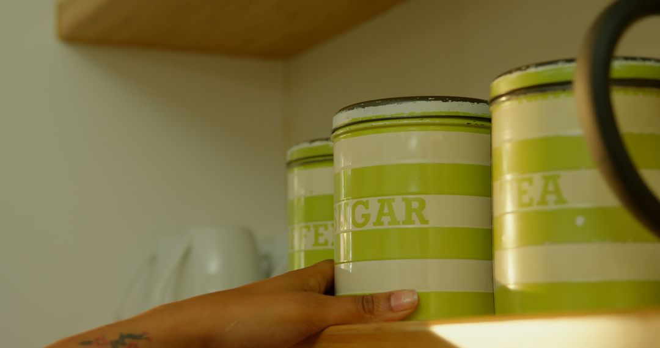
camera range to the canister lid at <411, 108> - 92.1 centimeters.
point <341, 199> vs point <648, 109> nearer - Point <648, 109>.
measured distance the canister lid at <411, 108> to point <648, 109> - 17.4 centimeters.
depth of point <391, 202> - 91.7 centimeters.
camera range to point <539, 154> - 83.0 centimeters.
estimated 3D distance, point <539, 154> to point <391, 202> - 12.9 centimeters.
